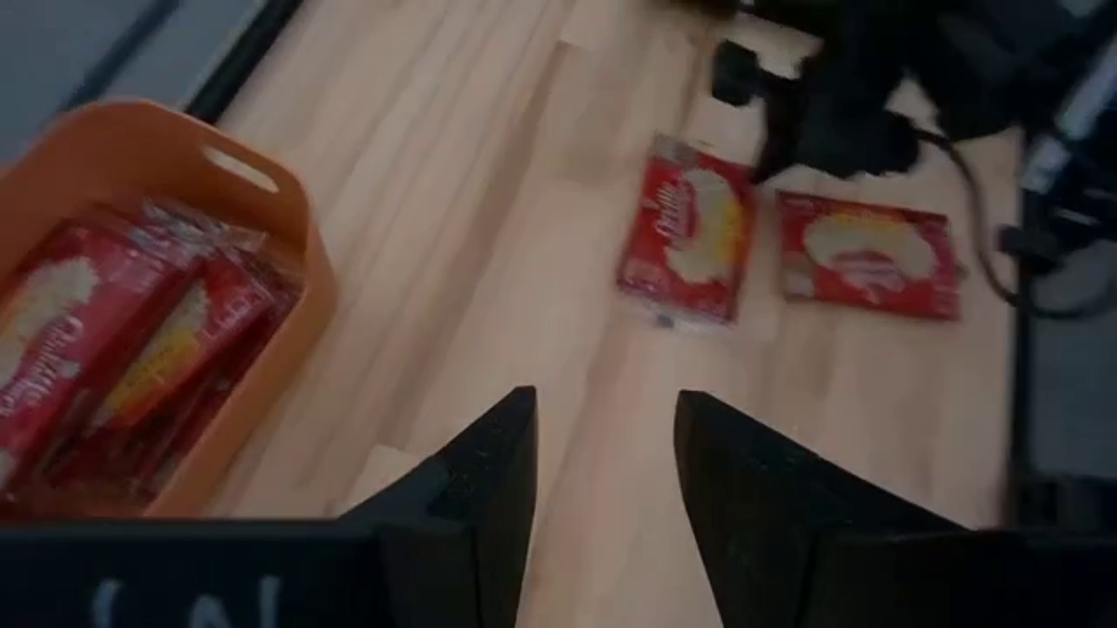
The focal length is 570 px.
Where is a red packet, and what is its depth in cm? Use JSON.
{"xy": [870, 259], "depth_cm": 50.5}
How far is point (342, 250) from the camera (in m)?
0.48
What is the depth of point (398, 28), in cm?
57.8
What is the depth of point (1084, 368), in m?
0.50
